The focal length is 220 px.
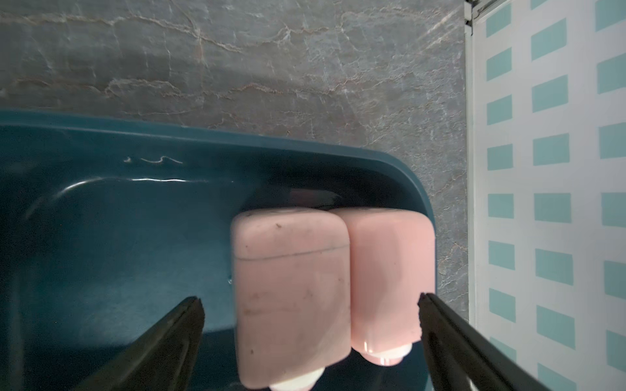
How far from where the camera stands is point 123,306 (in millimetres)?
135

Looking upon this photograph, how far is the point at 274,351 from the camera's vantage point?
0.089 metres

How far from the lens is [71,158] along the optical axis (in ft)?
0.360

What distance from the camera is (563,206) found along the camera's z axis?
23.2 cm

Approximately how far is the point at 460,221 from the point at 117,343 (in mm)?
315

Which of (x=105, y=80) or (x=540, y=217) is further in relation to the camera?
(x=540, y=217)

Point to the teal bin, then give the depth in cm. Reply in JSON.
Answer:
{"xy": [202, 139], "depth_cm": 9.5}

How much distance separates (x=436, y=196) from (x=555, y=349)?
0.658 ft

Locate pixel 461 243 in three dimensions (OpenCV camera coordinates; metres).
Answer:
(0.173, 0.057, 0.247)

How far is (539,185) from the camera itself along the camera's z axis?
25.2 cm

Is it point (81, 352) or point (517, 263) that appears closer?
point (81, 352)

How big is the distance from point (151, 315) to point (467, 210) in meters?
0.310

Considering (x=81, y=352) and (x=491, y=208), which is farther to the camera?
(x=491, y=208)

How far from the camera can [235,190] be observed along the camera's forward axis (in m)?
0.161

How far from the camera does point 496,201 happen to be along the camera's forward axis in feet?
0.971

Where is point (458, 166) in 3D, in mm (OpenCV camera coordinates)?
(171, -24, 249)

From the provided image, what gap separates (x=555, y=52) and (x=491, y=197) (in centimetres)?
16.5

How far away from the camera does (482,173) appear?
31.5 cm
